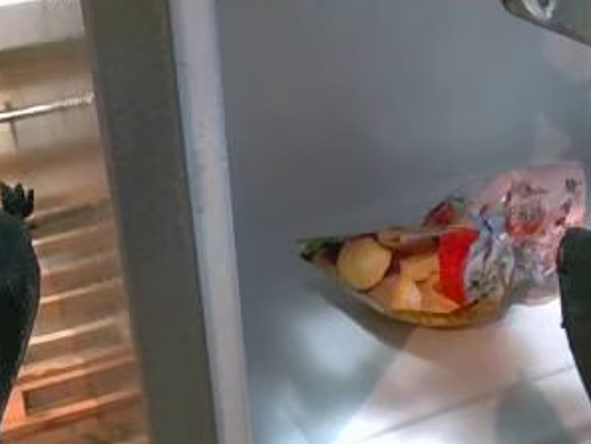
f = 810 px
depth at the snack packet at [454, 259]: 371 millimeters
depth at point [510, 319]: 409 millimeters
depth at point [154, 66]: 209 millimeters
